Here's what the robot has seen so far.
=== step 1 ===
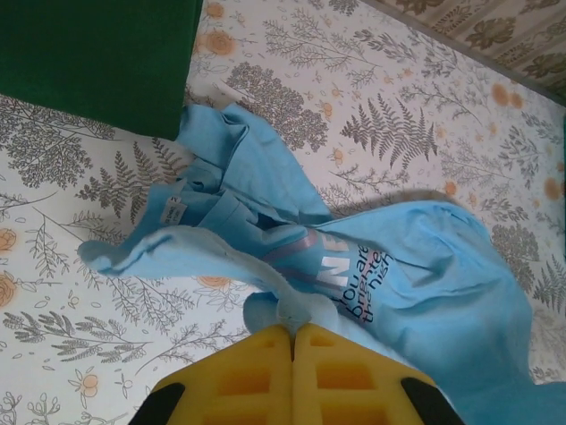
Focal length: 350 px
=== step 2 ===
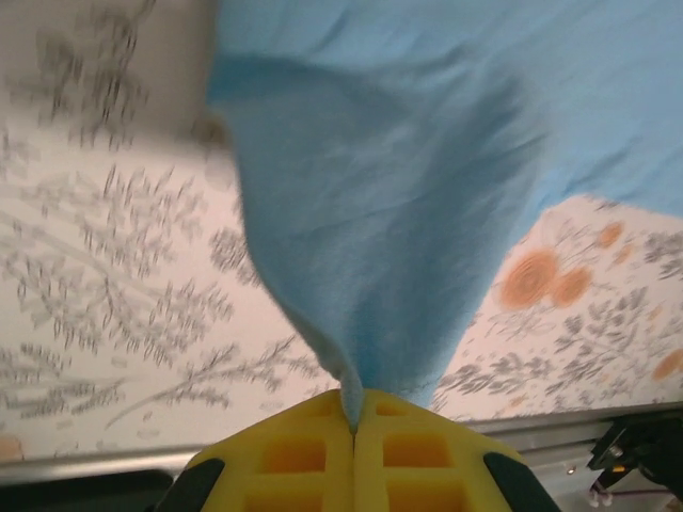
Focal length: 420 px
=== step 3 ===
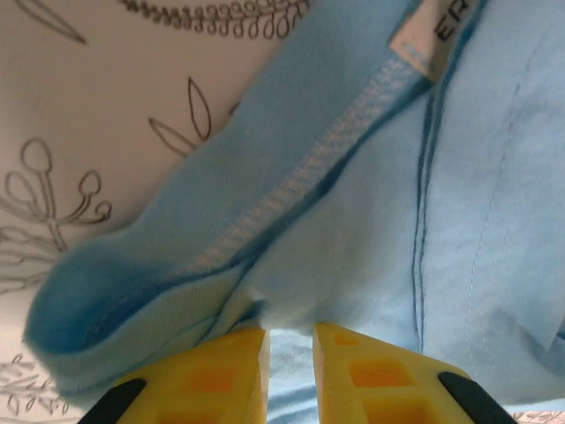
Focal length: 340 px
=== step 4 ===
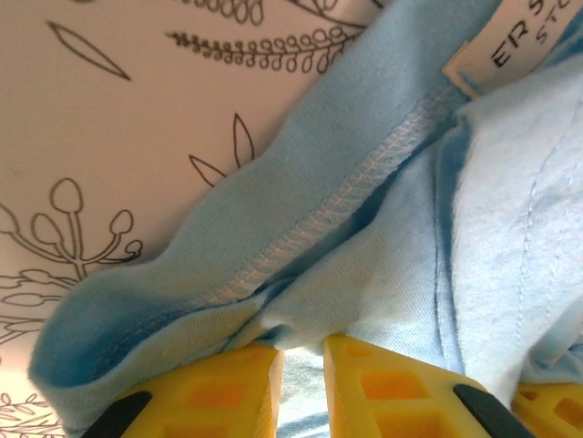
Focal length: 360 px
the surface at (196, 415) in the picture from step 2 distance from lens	19 cm
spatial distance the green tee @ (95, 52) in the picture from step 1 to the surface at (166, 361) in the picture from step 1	27 cm
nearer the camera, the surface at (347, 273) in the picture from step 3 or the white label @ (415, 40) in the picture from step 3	The white label @ (415, 40) in the picture from step 3
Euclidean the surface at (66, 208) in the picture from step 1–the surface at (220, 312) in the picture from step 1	16 cm
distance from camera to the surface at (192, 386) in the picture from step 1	6 cm
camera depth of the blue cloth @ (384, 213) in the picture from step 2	16 cm
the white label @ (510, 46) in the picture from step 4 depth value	6 cm
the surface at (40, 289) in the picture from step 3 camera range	7 cm
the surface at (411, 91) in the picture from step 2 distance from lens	14 cm
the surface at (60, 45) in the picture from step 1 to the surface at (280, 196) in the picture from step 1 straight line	23 cm
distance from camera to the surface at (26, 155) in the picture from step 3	5 cm
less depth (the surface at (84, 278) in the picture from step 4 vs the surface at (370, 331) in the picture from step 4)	The surface at (84, 278) in the picture from step 4
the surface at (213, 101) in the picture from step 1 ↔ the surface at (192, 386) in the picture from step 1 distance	34 cm
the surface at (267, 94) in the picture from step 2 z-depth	13 cm
